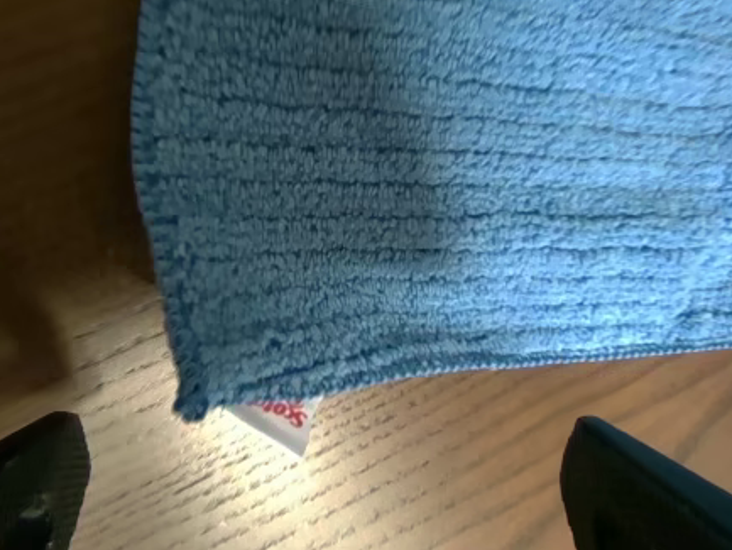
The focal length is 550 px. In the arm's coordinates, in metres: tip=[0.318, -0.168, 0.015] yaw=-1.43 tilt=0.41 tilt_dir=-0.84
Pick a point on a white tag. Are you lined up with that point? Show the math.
White tag: pixel (279, 418)
Spot straight below the gripper: (279, 386)
Gap right in the image ≈ 0.000 m
Gap up in the image ≈ -0.008 m
Image right, in the arm's axes = (cos(yaw), sin(yaw)) = (cos(-1.43), sin(-1.43)) = (0.140, -0.990)
Image up, in the arm's axes = (-sin(yaw), cos(yaw)) = (0.990, 0.140)
Move = gap right × image right + gap up × image up = 0.000 × (0.140, -0.990) + (-0.008) × (0.990, 0.140) = (-0.008, -0.001) m
New position = tip + move = (0.318, -0.168) + (-0.008, -0.001) = (0.310, -0.169) m
Distance to move = √((-0.008)² + (-0.001)²) = 0.008 m
Lined up (within 0.02 m)? 0.008 < 0.02, so yes
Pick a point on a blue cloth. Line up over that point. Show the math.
Blue cloth: pixel (494, 149)
Spot straight below the gripper: (279, 386)
Gap right in the image ≈ 0.049 m
Gap up in the image ≈ 0.049 m
Image right, in the arm's axes = (cos(yaw), sin(yaw)) = (cos(-1.43), sin(-1.43)) = (0.140, -0.990)
Image up, in the arm's axes = (-sin(yaw), cos(yaw)) = (0.990, 0.140)
Move = gap right × image right + gap up × image up = 0.049 × (0.140, -0.990) + 0.049 × (0.990, 0.140) = (0.055, -0.042) m
New position = tip + move = (0.318, -0.168) + (0.055, -0.042) = (0.373, -0.210) m
Distance to move = √(0.055² + (-0.042)²) = 0.069 m
Lined up to begin with (within 0.02 m)? 0.069 ≥ 0.02, so no
